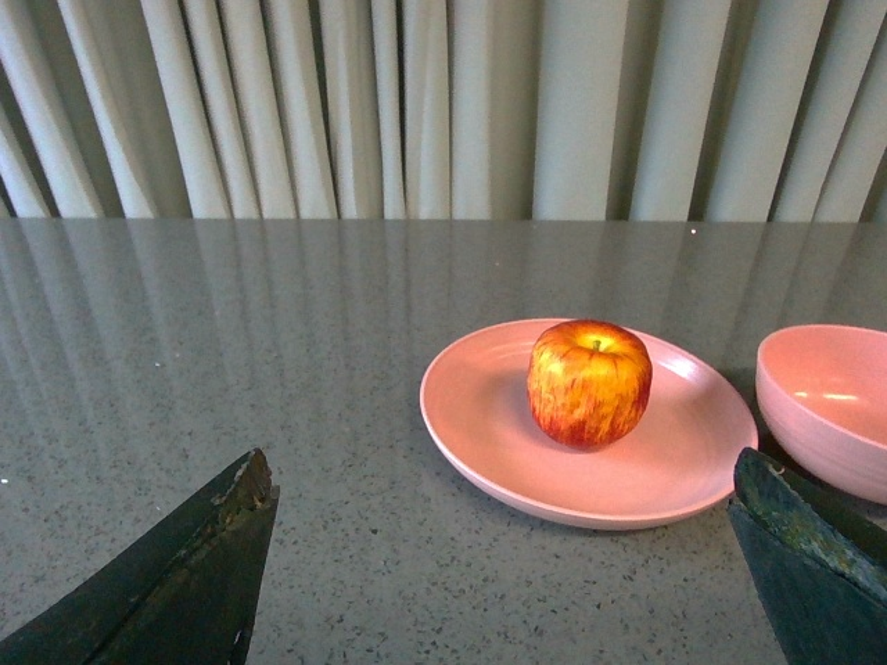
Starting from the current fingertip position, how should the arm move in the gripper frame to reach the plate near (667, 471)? Right 0.117 metres, down 0.148 metres and forward 0.153 metres
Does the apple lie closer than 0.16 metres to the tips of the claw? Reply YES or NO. NO
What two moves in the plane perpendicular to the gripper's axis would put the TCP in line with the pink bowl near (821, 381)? Right 0.240 metres and down 0.134 metres
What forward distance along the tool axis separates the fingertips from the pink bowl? 0.221 metres
